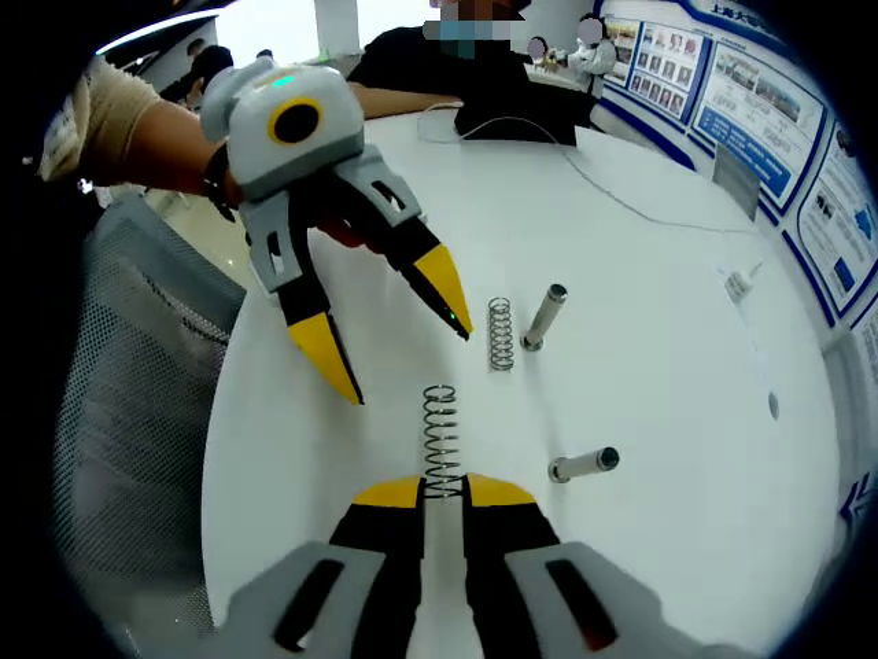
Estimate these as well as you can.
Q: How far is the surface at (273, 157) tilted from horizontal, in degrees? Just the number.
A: 73
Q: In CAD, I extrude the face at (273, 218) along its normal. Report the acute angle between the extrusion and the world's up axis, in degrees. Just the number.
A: 26
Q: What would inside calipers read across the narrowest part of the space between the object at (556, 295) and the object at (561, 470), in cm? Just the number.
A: 7.7
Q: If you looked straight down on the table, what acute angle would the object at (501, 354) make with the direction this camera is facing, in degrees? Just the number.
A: 3
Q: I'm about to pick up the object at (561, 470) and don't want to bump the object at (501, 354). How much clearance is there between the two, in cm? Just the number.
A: 6.7
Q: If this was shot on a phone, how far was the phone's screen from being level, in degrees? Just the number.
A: 32
